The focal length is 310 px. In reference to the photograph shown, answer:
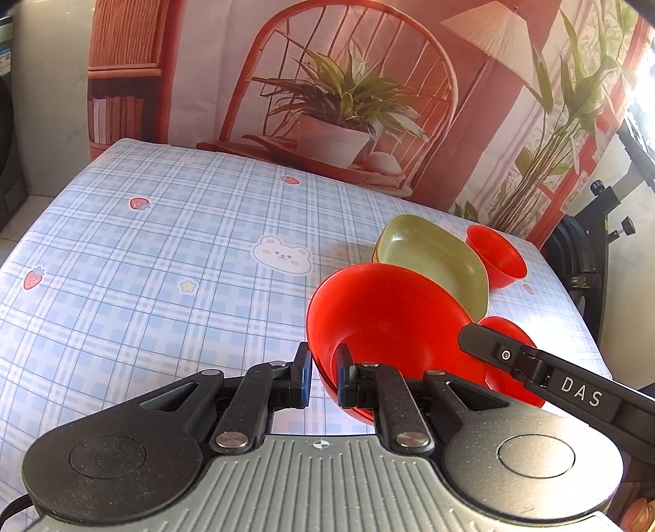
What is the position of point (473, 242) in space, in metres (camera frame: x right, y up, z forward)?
(0.217, 0.044, 0.401)

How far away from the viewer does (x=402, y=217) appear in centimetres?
34.1

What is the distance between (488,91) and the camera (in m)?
0.423

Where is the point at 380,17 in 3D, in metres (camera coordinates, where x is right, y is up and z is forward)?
(0.090, 0.390, 0.338)

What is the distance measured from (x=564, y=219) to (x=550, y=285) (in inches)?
16.18

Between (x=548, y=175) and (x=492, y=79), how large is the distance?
0.292m

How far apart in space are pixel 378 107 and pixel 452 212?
305mm

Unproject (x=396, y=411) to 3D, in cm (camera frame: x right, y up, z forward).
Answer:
(1.9, -3.5, 7.1)

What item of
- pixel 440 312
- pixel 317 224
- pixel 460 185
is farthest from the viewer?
pixel 460 185

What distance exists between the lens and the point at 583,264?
2.053 feet

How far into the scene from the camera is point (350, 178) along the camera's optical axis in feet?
1.860

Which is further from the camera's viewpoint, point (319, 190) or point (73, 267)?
point (319, 190)

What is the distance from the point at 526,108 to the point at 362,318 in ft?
1.859

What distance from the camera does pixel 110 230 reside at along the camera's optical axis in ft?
0.830

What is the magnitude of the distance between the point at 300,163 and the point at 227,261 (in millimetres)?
325

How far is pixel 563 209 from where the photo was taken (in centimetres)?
61.8

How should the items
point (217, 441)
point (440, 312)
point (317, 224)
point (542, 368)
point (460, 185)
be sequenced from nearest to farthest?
point (217, 441)
point (542, 368)
point (440, 312)
point (317, 224)
point (460, 185)

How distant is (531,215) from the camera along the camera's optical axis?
63.1 cm

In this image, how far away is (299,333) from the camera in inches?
9.89

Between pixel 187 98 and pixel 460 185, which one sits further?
pixel 460 185

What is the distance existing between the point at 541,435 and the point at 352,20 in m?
0.512

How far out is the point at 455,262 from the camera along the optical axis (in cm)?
34.6

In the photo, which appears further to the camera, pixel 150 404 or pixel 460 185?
pixel 460 185
